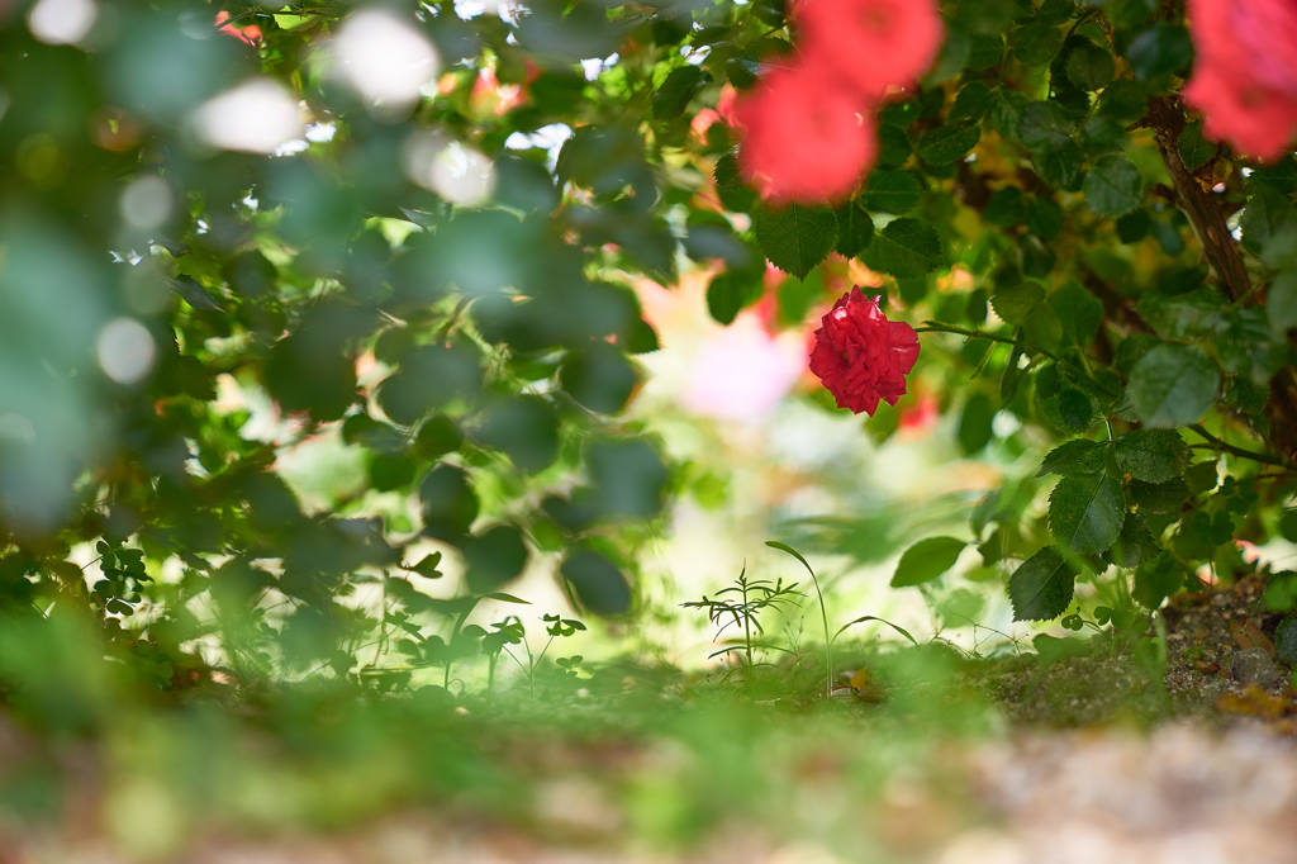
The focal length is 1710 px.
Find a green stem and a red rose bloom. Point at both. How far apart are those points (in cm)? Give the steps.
Green stem: at (973, 335), depth ≈ 79.3 cm
Red rose bloom: at (803, 137), depth ≈ 67.8 cm
Offset in the image plane ≈ 11.5 cm
Depth offset = 79.3 - 67.8 = 11.5 cm
Straight-line distance = √(offset in the image plane² + depth offset²) = √(11.5² + 11.5²) = 16.3 cm
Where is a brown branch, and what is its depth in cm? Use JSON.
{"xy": [1196, 198], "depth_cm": 79.3}
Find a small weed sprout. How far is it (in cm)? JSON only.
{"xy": [746, 609], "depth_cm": 87.9}
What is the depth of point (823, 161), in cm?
68.1
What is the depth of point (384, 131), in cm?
63.7
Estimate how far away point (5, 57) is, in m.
0.581
